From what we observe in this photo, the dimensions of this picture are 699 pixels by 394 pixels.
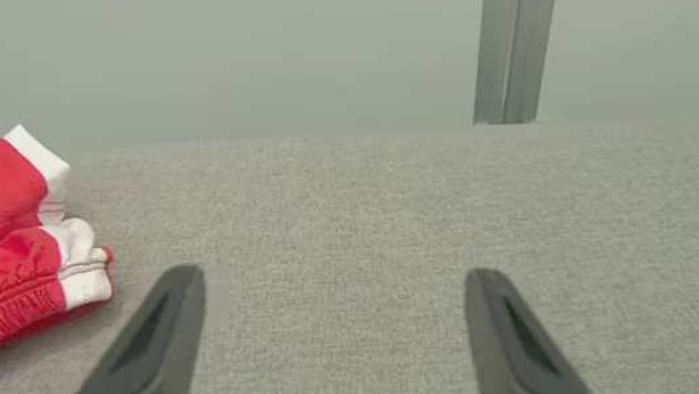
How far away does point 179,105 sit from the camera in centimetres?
75.4

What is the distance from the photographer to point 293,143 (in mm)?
451

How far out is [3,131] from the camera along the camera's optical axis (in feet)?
2.468

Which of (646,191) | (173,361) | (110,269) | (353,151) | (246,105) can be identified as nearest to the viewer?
(173,361)

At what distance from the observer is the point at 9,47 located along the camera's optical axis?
2.321ft

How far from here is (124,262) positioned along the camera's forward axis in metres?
0.316

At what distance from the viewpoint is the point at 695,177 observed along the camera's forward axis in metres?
0.377

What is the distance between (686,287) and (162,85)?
604 mm

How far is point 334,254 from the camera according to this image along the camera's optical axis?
0.314 metres

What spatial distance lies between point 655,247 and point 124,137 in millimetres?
621

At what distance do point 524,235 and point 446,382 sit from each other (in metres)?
0.110

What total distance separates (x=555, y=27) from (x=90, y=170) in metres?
0.534

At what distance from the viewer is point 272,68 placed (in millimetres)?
740

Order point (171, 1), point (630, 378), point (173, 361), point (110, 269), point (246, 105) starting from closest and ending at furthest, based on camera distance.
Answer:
point (173, 361) → point (630, 378) → point (110, 269) → point (171, 1) → point (246, 105)

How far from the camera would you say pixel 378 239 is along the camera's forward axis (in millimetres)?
324

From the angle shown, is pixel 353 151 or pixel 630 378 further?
pixel 353 151

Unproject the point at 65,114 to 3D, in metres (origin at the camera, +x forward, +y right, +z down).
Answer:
(0.749, -0.331, -0.097)

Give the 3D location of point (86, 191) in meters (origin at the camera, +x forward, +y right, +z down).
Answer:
(0.392, -0.162, -0.004)

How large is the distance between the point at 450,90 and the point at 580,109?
0.516ft

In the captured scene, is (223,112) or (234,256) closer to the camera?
(234,256)

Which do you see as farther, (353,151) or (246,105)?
(246,105)

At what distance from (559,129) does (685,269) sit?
18.0 cm

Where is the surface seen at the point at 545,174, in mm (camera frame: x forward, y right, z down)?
(385, 114, -13)
